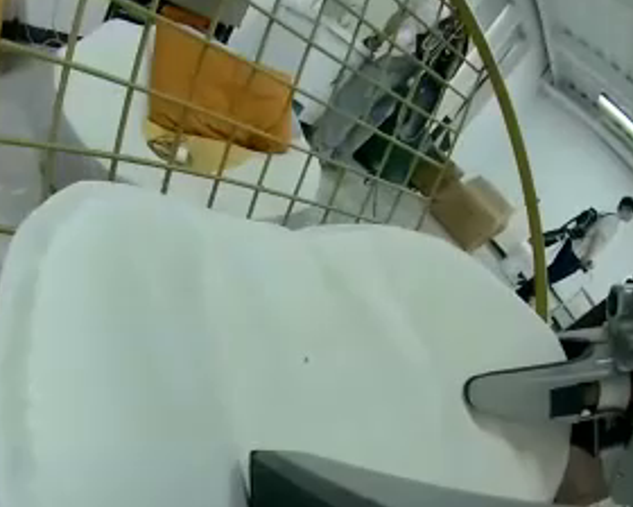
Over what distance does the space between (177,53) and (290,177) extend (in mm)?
532

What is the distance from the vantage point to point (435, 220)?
3.764 m

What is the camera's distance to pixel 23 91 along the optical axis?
92.6 cm

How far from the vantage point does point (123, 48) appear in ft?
2.741

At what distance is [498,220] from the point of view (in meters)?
3.704

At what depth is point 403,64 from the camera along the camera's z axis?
208.0cm

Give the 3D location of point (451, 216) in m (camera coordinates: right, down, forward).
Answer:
(1.455, -0.406, 3.845)

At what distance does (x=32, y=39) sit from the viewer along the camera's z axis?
49.33 inches

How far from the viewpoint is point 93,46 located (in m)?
0.757

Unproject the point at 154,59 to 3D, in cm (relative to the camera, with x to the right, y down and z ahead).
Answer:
(-45.4, -61.6, 91.3)

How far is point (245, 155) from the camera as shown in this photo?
104.8 cm

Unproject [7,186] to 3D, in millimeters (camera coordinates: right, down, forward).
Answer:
(-750, -196, 627)

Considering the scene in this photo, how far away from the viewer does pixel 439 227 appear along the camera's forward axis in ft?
12.136
